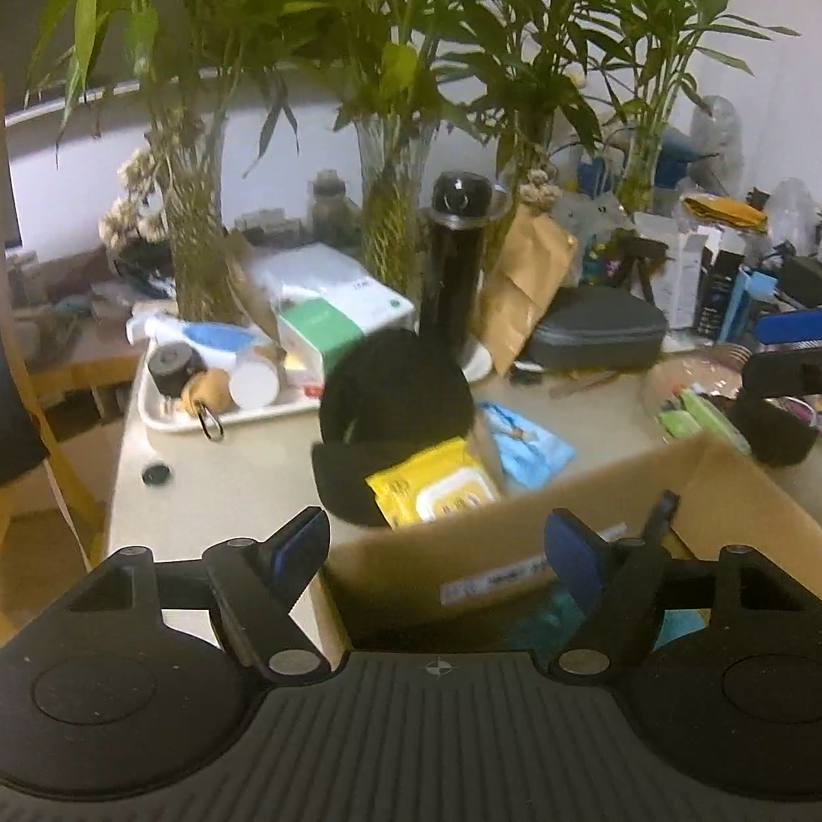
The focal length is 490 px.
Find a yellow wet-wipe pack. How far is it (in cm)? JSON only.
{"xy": [440, 481], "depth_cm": 35.2}
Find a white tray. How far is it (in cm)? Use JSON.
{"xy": [158, 415], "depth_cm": 48.8}
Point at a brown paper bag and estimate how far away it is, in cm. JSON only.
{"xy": [524, 282], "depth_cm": 60.4}
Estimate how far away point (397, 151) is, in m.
0.546
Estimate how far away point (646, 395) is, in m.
0.580
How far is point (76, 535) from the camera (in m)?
0.648
